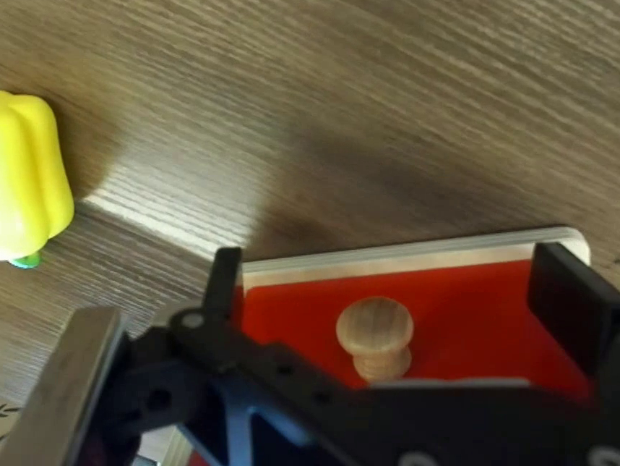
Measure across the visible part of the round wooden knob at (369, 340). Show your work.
Actual span ≈ 2.1 cm
Endpoints: (341, 345), (413, 333)
Span in pixels = √((413 - 341)² + (345 - 333)²) = 73 px
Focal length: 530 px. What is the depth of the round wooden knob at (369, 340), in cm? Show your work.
Distance = focal length × actual span / span in pixels = 530 × 2.1 / 73 = 15.2 cm
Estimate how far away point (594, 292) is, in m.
0.127
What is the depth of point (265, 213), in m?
0.219
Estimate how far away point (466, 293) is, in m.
0.184
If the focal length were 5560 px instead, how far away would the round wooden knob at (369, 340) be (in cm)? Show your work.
Distance = focal length × actual span / span in pixels = 5560 × 2.1 / 73 = 159.9 cm
